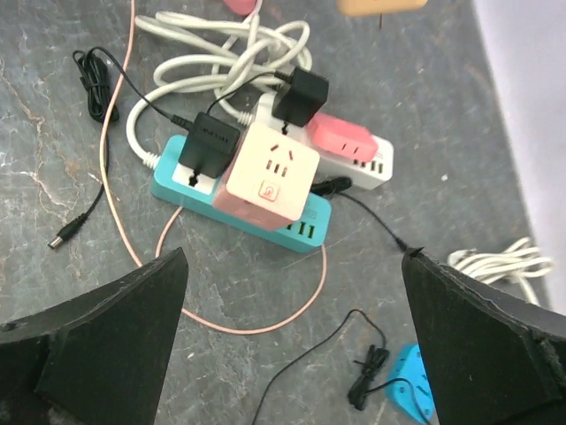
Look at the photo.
If a laser pointer held at the black plug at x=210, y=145 put its dot on the teal power strip, in which direction across the image was it shining, right or left?

right

If the photo is rotated 90 degrees clockwise, which ends up farther left: the teal power strip or the black plug?

the teal power strip

If this image is rotated 90 degrees counterclockwise, would the black plug end up above or below the gripper?

below

